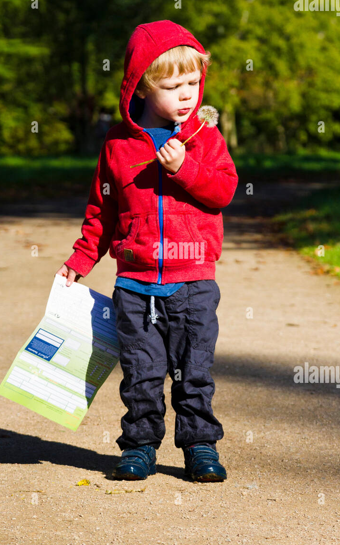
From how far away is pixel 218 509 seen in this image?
2915 millimetres

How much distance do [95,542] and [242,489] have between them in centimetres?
74

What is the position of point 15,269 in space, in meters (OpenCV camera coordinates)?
(-1.68, -0.03, 8.77)

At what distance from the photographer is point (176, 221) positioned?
3.07 m

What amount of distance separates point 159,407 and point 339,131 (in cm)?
4197

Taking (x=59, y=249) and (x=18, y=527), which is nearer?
(x=18, y=527)

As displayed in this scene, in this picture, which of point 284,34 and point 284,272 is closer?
point 284,272

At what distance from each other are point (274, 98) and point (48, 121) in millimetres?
12253

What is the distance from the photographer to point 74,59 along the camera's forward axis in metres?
40.1

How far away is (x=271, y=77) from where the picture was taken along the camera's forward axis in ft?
126

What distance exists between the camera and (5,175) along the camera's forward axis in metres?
21.0

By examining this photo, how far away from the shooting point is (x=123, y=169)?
3.14m

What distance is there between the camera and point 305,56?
37.2m

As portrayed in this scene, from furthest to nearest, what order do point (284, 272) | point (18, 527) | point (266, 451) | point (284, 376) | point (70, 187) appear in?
point (70, 187) → point (284, 272) → point (284, 376) → point (266, 451) → point (18, 527)

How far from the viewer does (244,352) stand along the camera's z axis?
212 inches

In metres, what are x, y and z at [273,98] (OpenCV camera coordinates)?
(5.11, -8.61, 39.96)

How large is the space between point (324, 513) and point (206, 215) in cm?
119

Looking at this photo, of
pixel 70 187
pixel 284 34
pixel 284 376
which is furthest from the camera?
pixel 284 34

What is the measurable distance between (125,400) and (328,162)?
89.9 ft

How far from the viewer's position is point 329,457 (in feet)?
11.5

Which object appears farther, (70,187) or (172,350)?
(70,187)

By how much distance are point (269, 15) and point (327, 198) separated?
23.6 metres

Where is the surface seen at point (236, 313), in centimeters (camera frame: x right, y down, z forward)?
(55, 33, 663)
